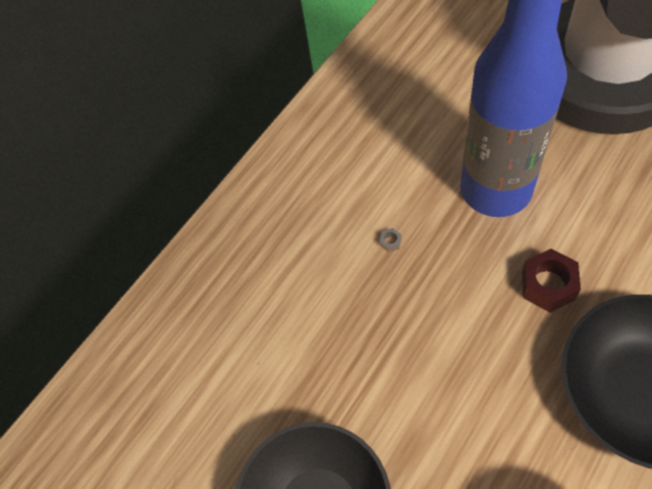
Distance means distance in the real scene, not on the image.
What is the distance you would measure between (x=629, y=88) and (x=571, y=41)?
0.201ft

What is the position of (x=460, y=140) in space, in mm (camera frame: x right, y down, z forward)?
(118, -91, 606)

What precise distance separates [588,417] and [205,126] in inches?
30.03

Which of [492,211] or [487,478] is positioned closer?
[487,478]

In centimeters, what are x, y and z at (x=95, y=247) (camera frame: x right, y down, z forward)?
(-32.7, 0.4, 98.3)

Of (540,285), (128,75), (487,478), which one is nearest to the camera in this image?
(487,478)

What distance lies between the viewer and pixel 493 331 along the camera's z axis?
520 millimetres

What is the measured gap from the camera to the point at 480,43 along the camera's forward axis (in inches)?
25.84

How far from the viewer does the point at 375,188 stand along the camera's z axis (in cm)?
59.1

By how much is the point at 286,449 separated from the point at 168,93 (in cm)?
62.6

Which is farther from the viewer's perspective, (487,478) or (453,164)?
(453,164)

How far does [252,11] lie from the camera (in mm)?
1030

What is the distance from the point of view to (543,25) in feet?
1.32

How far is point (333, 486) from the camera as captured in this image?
475mm

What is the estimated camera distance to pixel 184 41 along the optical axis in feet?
3.07

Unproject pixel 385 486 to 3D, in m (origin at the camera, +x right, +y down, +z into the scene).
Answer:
(0.038, 0.154, 0.441)

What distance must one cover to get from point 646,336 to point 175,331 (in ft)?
1.16

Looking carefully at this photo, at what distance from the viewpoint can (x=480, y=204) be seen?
0.56m

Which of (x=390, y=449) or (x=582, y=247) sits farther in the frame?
(x=582, y=247)

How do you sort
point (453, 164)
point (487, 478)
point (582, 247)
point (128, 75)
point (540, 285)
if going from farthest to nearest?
point (128, 75)
point (453, 164)
point (582, 247)
point (540, 285)
point (487, 478)

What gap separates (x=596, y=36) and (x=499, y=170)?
14.3cm

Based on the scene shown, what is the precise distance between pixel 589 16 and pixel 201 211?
351 millimetres

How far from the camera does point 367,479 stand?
1.525 ft
